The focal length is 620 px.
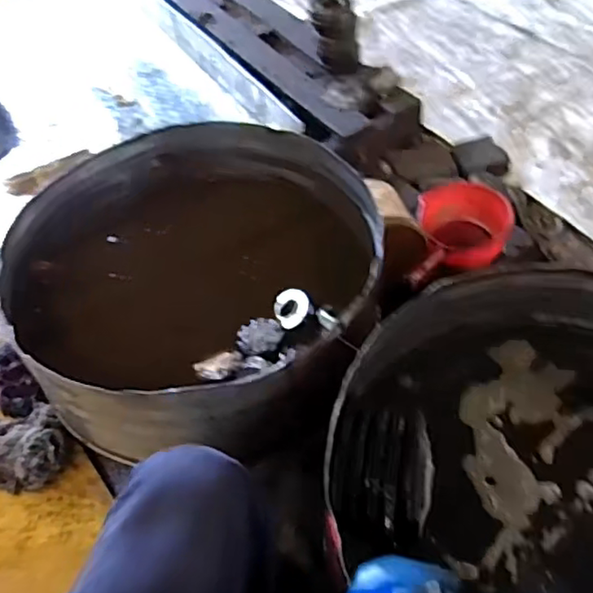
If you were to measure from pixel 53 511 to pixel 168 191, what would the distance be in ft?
1.744

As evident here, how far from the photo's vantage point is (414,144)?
4.506 feet

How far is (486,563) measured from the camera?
67.7 cm

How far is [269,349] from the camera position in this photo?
0.813 metres

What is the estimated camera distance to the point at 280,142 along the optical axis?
1.034 meters

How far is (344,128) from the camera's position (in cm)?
135.7

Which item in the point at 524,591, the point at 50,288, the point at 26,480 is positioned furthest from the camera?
the point at 26,480

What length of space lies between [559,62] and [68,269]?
55.35 inches

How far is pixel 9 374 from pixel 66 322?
0.231m

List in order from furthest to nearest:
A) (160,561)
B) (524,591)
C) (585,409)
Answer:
1. (585,409)
2. (524,591)
3. (160,561)

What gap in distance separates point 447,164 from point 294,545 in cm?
87.4

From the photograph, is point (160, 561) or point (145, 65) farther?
point (145, 65)

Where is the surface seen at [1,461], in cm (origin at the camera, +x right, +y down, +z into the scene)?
(-47.0, 26.3, 99.5)

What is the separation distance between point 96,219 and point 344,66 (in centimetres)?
77.7

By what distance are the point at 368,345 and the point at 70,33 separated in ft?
4.340

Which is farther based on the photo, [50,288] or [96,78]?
[96,78]

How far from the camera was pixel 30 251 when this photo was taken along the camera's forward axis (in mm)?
865

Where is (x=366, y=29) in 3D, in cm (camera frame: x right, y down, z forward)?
(20.3, -76.9, 180.1)

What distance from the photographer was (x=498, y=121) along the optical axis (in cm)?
153.3

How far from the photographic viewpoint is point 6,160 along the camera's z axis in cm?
135.8

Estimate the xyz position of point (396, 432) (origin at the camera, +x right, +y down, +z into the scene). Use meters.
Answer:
(0.116, 0.159, 0.726)

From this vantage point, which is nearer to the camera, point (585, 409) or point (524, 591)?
point (524, 591)

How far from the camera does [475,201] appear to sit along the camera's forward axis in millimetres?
1223
